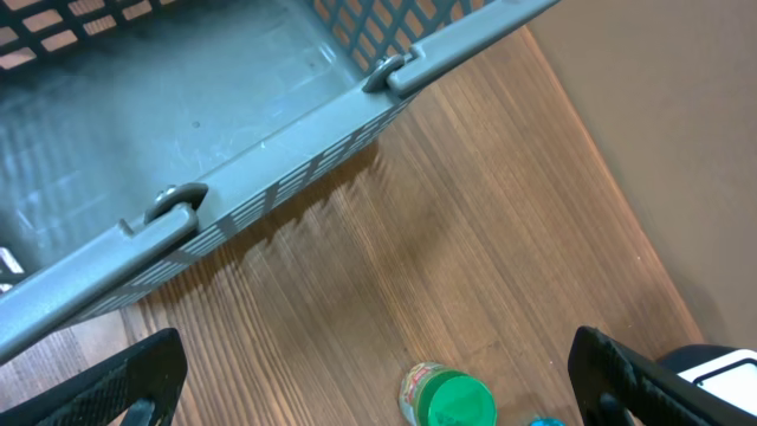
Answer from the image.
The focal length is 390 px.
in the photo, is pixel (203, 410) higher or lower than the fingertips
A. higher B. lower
B
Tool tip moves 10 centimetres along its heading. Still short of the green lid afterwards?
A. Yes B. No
A
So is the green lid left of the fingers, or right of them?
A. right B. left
A
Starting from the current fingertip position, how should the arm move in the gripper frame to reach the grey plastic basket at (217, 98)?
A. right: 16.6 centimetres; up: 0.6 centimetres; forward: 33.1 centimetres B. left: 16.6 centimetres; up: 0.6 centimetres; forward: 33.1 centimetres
B
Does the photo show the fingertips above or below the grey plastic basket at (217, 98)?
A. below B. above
A
